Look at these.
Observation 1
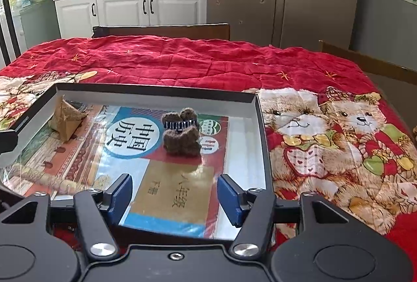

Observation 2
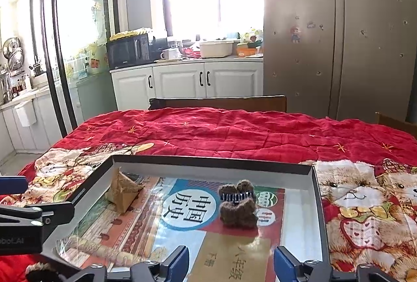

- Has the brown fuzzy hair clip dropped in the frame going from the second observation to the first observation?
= no
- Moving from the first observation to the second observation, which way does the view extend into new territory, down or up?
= up
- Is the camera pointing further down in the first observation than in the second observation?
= yes
